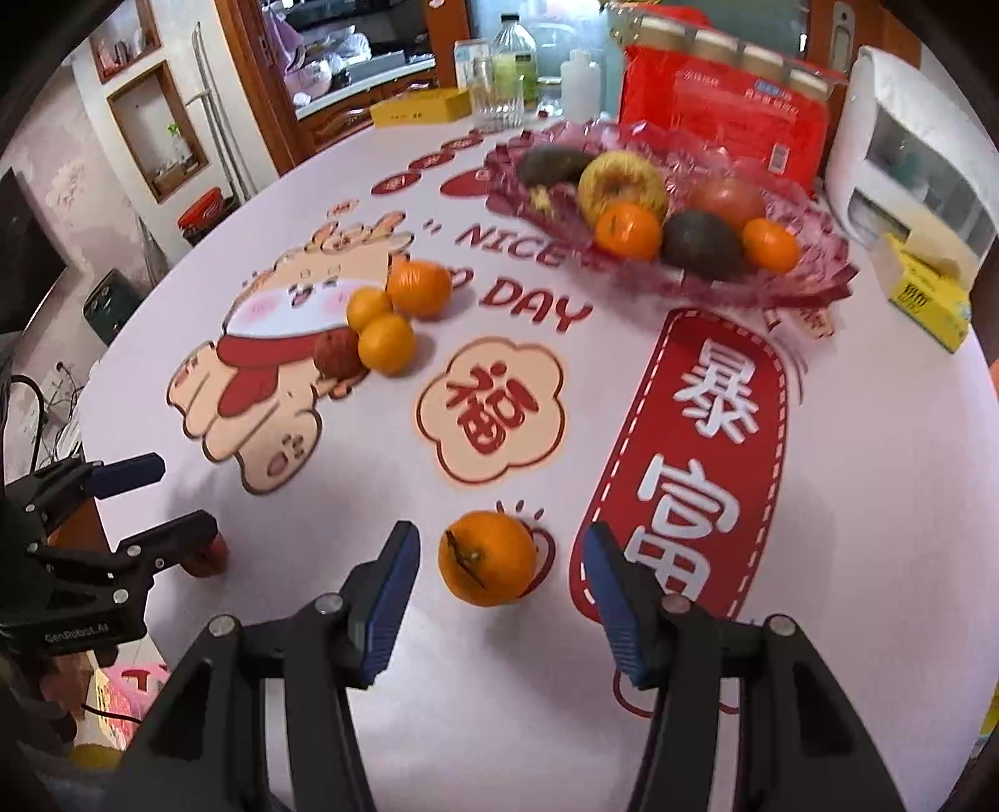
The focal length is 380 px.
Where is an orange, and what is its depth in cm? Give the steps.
Position in the image: (487, 553)
Opposite edges: (438, 558), (535, 558)
Size in the image = 535 − 438 = 97 px
True size ≈ 3.8 cm
Depth = focal length × true size / size in the image = 380 × 3.8 / 97 = 14.9 cm
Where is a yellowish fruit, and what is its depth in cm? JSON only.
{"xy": [369, 303], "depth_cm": 21.8}
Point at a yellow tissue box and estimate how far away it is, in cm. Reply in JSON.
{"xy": [442, 105], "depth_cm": 45.1}
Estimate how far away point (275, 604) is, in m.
0.159
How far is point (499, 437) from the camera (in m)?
0.195
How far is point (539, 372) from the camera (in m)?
0.212
